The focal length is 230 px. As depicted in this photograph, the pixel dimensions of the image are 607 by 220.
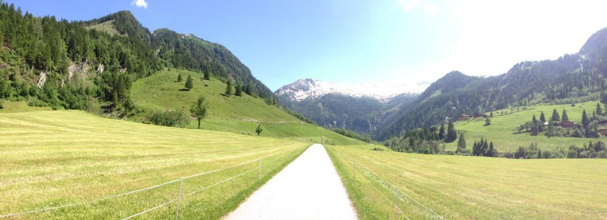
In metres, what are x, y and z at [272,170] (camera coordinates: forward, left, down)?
(22.41, 3.02, 5.91)

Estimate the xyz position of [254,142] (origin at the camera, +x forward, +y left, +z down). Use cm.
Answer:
(6166, 1314, 876)

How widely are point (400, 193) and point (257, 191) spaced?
10.0 meters

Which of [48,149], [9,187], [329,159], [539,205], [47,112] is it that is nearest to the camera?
[9,187]

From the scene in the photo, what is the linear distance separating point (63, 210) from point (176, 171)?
976 centimetres

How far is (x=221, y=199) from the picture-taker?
12.0 m

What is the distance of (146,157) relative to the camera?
22234mm

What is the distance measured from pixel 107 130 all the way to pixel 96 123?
38.4 ft

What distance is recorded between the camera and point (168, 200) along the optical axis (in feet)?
36.6

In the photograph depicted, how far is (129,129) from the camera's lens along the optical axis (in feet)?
146

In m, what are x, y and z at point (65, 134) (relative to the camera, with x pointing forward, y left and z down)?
(26.73, 27.62, 2.81)

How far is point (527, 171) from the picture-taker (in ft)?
135

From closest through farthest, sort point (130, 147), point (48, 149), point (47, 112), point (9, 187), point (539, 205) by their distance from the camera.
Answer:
point (9, 187) < point (539, 205) < point (48, 149) < point (130, 147) < point (47, 112)

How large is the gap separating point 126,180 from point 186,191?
4.16 meters

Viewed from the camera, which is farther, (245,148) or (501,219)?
(245,148)

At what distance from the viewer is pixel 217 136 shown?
202 ft

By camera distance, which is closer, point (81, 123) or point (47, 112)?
point (81, 123)

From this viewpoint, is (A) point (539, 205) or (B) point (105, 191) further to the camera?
(A) point (539, 205)

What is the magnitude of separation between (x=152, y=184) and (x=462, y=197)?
68.6 ft

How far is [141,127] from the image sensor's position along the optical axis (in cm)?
5419

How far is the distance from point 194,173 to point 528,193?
28380 mm

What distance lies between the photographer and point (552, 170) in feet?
139

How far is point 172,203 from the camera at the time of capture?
35.6 feet
